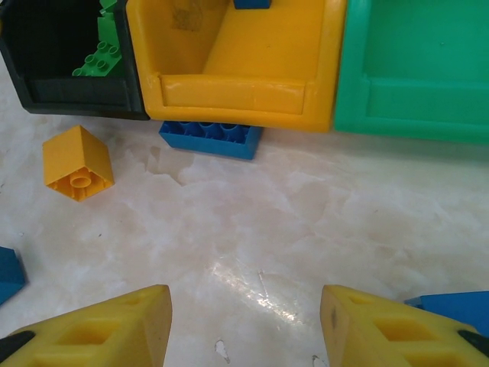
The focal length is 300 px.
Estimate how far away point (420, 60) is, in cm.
19.8
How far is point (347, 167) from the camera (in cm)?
18.5
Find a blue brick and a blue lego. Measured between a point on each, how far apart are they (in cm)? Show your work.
Blue brick: pixel (464, 307), depth ≈ 11.6 cm
Blue lego: pixel (221, 139), depth ≈ 20.1 cm
Gap across the image ≈ 12.8 cm
Depth gap = 20.1 − 11.6 = 8.5 cm
Straight-line distance = √(gap across the image² + depth gap²) = √(12.8² + 8.5²) = 15.4 cm
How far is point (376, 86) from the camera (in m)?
0.148
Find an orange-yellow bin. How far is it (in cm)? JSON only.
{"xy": [216, 63], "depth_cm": 24.3}
